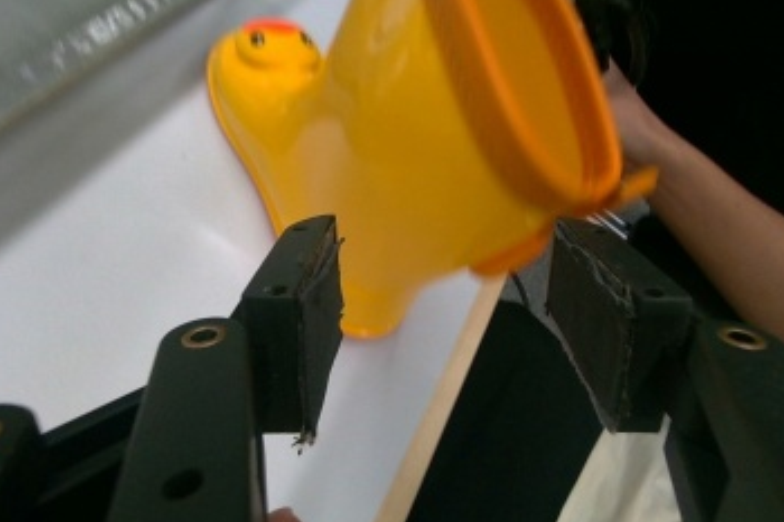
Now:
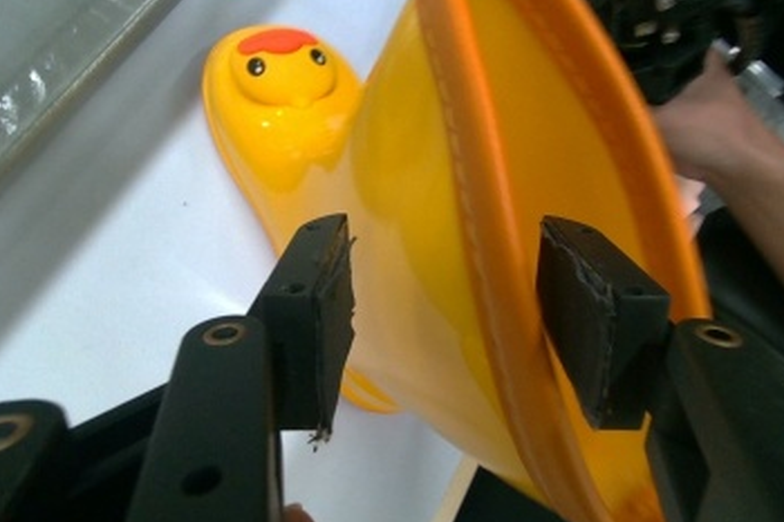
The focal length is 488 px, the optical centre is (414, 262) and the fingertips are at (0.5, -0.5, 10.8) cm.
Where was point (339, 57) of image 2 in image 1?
[323, 48]
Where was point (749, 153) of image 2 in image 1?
[652, 138]
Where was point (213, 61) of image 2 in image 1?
[221, 41]
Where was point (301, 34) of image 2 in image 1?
[294, 26]
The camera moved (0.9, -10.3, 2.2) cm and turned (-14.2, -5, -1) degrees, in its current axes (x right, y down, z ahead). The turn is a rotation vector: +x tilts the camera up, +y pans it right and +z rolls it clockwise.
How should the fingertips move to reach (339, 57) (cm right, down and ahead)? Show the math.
Same point in image 1: (323, 48)
Lens distortion: small
With the camera's turn undone = (323, 48) rotated by (14.2, 5, 1) degrees = (361, -115)
Parallax in y = -115 - 57 = -172 px
Pixels from centre = -115 - 262 = -377 px
Depth = (focal length × move down - pixels from centre × move ahead) / parallax = (488 × (-10.3) - (-377) × 2.2) / (-172) = (-5026.4 - (-829.4)) / (-172) = -4197 / (-172) = 24.4 cm
Right of the camera = (x - centre x) × depth / focal length = (339 - 414) × 24.4 / 488 = -3.8 cm
Down from the camera = (y - centre y) × depth / focal length = (57 - 262) × 24.4 / 488 = -10.2 cm
From the fingertips = (right, down, depth) - fingertips = (-3.8, -10.2, 24.4) - (0.5, -0.5, 10.8) = (-4.3, -9.7, 13.6) cm
Is that point where the fingertips would close? no
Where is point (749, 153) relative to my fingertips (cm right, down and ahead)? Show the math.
Same point in image 1: (652, 138)
Lens distortion: small
With the camera's turn undone = (652, 138) rotated by (14.2, 5, 1) degrees = (740, -8)
Parallax in y = -8 - 153 = -161 px
Pixels from centre = -8 - 262 = -270 px
Depth = (focal length × move down - pixels from centre × move ahead) / parallax = (488 × (-10.3) - (-270) × 2.2) / (-161) = (-5026.4 - (-594)) / (-161) = -4432.4 / (-161) = 27.5 cm
Right of the camera ≈ 19.0 cm
Down from the camera ≈ -6.3 cm
From the fingertips = (right, down, depth) - fingertips = (19.0, -6.3, 27.5) - (0.5, -0.5, 10.8) = (18.5, -5.8, 16.7) cm
Is that point where the fingertips would close? no
